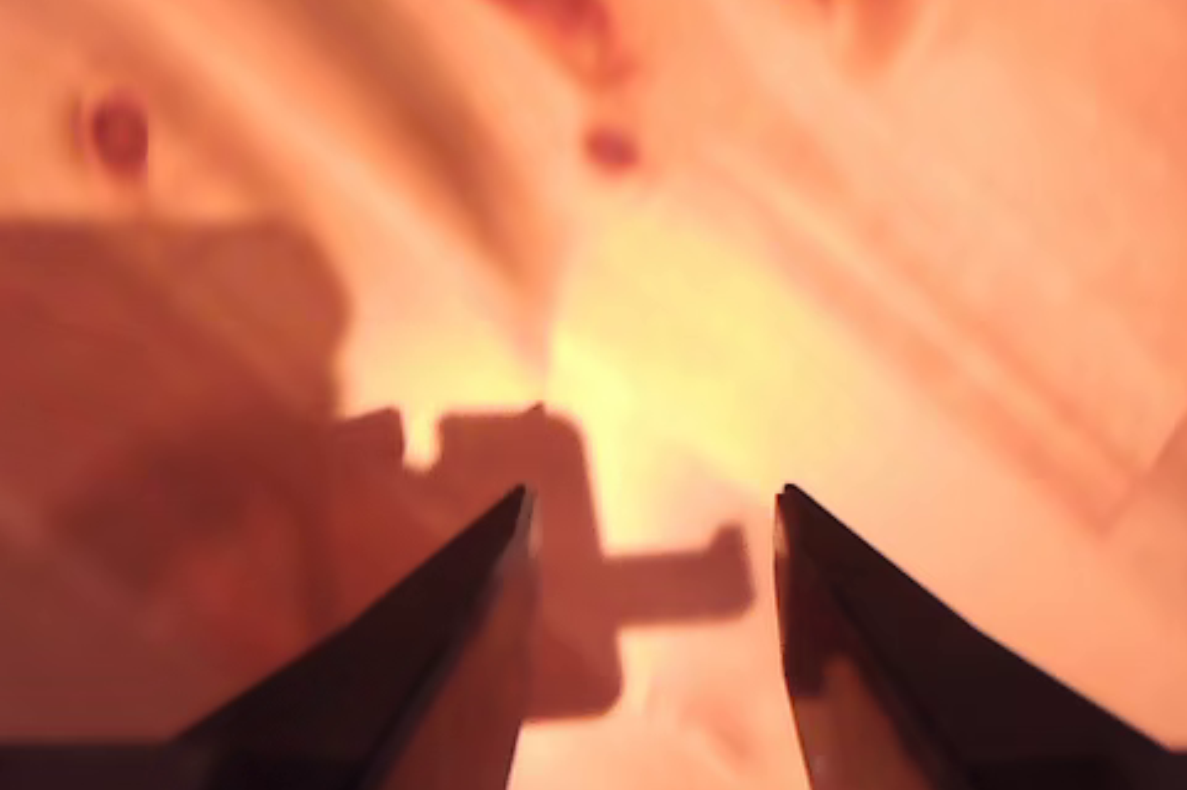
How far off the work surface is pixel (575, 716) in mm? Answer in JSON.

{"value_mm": 0}

